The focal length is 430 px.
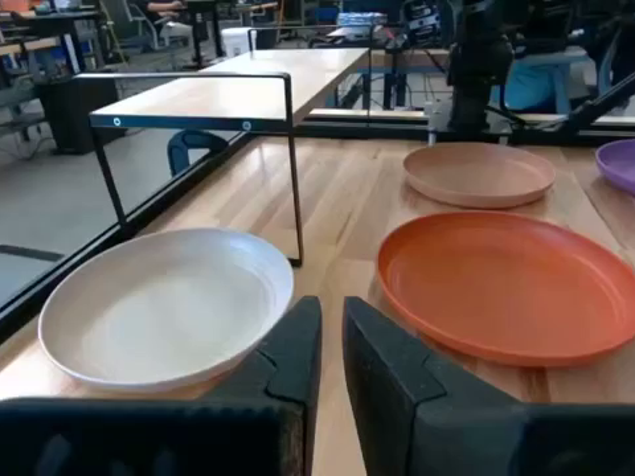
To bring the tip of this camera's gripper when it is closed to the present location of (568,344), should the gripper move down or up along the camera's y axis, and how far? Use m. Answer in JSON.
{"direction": "down", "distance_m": 0.058}

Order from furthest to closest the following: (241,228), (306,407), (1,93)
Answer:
(1,93) > (241,228) > (306,407)

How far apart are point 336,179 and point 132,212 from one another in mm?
272

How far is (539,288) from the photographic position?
0.378m

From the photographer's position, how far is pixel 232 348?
325 millimetres

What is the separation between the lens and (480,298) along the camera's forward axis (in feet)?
1.213

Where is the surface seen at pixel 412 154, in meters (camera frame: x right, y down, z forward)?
(0.134, -0.120, 0.621)

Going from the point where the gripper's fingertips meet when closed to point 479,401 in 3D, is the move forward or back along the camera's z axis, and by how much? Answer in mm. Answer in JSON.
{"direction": "back", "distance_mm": 50}

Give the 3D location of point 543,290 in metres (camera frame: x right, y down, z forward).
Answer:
(0.193, 0.045, 0.376)

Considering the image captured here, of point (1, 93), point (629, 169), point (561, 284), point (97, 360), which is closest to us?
point (97, 360)

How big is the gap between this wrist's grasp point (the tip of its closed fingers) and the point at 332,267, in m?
0.307

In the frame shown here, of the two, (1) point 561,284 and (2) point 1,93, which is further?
(2) point 1,93

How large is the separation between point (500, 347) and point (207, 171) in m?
0.463

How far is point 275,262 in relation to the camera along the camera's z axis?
1.235 ft

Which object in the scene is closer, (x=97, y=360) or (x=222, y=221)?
(x=97, y=360)

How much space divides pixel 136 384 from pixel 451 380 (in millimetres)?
250

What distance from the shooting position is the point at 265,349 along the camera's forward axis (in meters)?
0.074

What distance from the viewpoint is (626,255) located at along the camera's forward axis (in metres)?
0.415

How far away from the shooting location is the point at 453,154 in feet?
2.115

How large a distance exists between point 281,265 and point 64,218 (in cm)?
254.1

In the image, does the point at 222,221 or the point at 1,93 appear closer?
the point at 222,221

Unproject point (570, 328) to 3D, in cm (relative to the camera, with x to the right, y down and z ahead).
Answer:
(19.3, 6.9, 33.5)

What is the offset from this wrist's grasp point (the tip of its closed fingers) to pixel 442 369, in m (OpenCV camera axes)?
(0.015, 0.001, -0.041)

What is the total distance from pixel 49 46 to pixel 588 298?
411.8 cm

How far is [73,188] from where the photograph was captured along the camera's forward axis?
2839 mm

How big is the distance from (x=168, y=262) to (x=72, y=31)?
13.309 feet

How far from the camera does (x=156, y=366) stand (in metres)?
0.311
